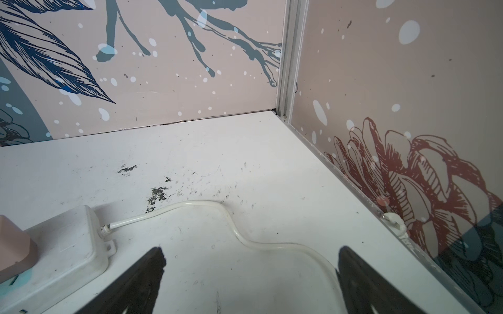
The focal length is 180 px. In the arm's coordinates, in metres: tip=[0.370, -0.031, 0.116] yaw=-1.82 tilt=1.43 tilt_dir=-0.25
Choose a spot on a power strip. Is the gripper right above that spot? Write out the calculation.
Power strip: at (74, 252)
Where the gripper would land: below the picture
Offset right in the picture: about -0.168 m
Offset up in the picture: about 0.042 m
Picture right, in the arm's axes = (cos(yaw), sin(yaw)) = (cos(-1.82), sin(-1.82)) = (-0.247, -0.969)
Picture up, in the arm's axes = (-sin(yaw), cos(yaw)) = (0.969, -0.247)
Move = offset right * picture right + offset up * picture up = -0.168 * (-0.247, -0.969) + 0.042 * (0.969, -0.247) = (0.082, 0.152) m
New position = tip + move = (0.370, -0.031) + (0.082, 0.152) = (0.452, 0.121) m
Length of the move = sqrt(0.082^2 + 0.152^2) = 0.173 m
Lined up (within 0.02 m)? 0.173 >= 0.02, so no
